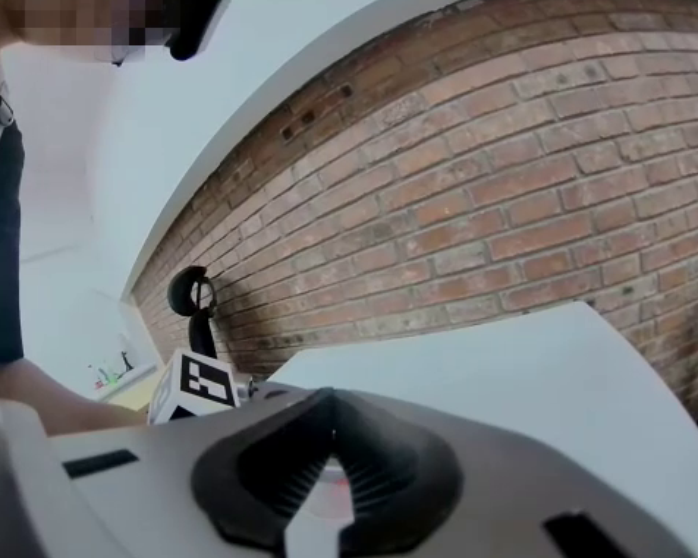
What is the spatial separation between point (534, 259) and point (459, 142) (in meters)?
0.274

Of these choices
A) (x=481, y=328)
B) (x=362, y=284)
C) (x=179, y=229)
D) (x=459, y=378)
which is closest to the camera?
(x=459, y=378)

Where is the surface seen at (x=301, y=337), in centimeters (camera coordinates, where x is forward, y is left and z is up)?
(68.7, 15.3, -18.8)

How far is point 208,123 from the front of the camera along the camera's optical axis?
0.442 metres

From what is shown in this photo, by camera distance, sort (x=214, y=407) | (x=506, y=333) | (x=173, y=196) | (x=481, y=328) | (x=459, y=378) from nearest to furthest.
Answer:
(x=214, y=407) < (x=459, y=378) < (x=506, y=333) < (x=481, y=328) < (x=173, y=196)

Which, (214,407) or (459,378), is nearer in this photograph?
(214,407)

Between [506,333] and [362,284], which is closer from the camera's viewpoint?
[506,333]

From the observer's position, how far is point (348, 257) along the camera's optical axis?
545mm

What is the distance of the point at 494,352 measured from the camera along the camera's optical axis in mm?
339

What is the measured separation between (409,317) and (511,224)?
0.977 feet

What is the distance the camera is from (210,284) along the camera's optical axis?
71.9 centimetres

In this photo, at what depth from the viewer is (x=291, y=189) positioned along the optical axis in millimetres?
556

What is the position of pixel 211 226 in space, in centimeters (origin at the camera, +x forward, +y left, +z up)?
(73.7, 51.0, 19.8)

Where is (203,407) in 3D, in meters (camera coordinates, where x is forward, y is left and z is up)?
(0.127, 0.104, -0.091)

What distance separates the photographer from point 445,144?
0.381 metres

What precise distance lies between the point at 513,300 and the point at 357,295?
362 mm

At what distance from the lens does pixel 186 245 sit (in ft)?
2.777

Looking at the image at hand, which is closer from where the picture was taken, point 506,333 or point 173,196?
point 506,333

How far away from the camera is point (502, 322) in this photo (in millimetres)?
405

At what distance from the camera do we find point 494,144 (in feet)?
1.117

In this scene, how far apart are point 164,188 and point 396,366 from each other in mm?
895

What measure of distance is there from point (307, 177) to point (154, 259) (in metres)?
1.180

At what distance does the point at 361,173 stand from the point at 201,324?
593mm
